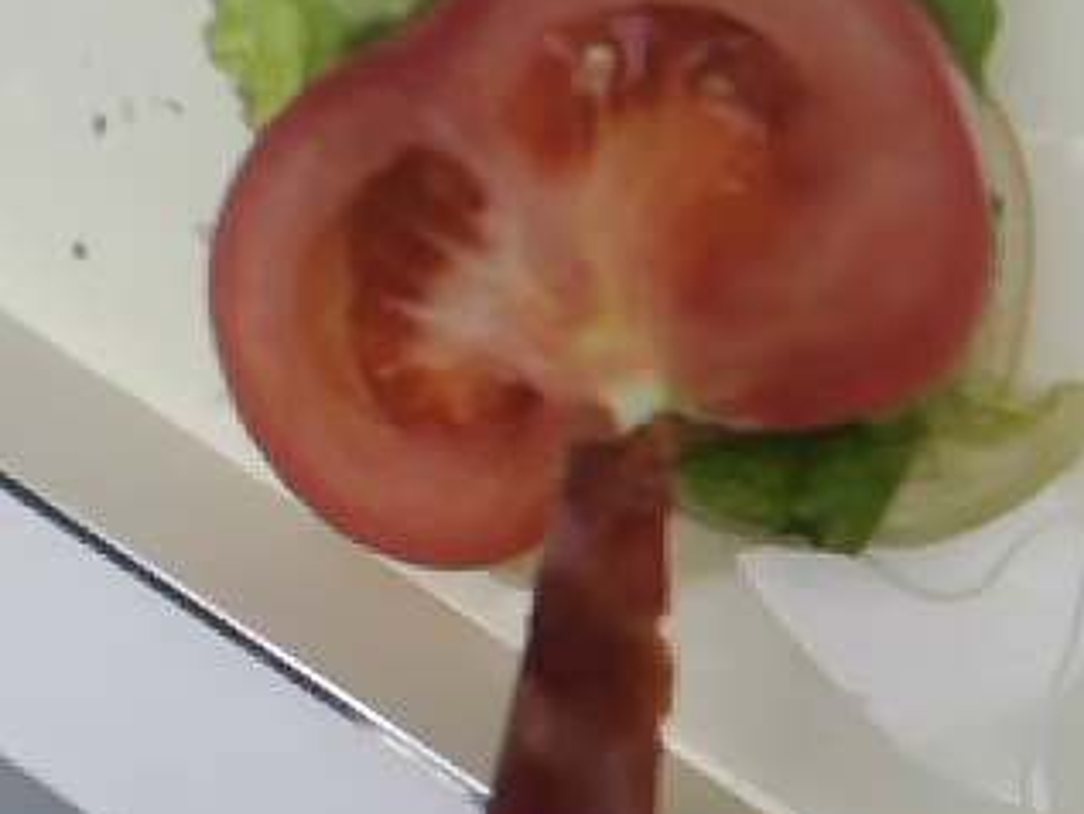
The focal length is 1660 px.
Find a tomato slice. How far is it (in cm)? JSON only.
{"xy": [661, 165], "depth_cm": 17.9}
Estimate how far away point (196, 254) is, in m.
0.235
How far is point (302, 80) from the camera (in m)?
0.202
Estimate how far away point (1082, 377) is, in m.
0.208
